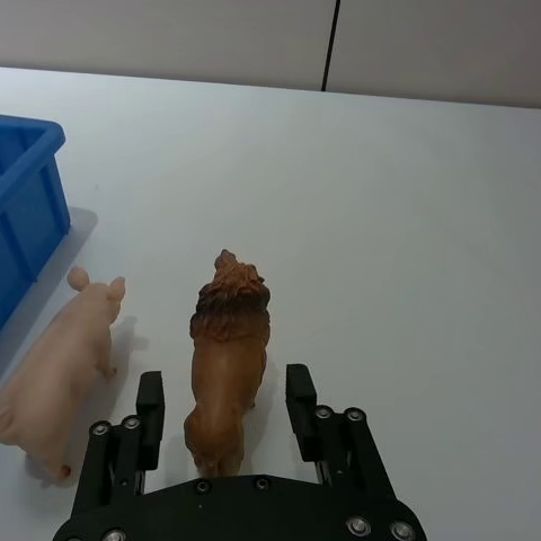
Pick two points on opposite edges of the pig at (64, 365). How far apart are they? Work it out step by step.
Actual size ≈ 8.3 cm
Endpoints: (26, 452), (101, 283)
Apparent size = √((101 - 26)² + (452 - 283)²) = 185 px
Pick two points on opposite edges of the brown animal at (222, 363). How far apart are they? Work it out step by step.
Actual size ≈ 2.7 cm
Endpoints: (192, 362), (264, 366)
Apparent size = √((264 - 192)² + (366 - 362)²) = 72 px
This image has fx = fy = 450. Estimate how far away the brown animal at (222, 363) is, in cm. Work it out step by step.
Depth = focal length · actual size / apparent size = 450 · 2.7 / 72 = 16.9 cm
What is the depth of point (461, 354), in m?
0.24
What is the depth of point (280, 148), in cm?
39.0
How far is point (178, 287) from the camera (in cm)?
27.4
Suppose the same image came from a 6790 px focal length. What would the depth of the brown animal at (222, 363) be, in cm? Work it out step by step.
Depth = focal length · actual size / apparent size = 6790 · 2.7 / 72 = 254.6 cm
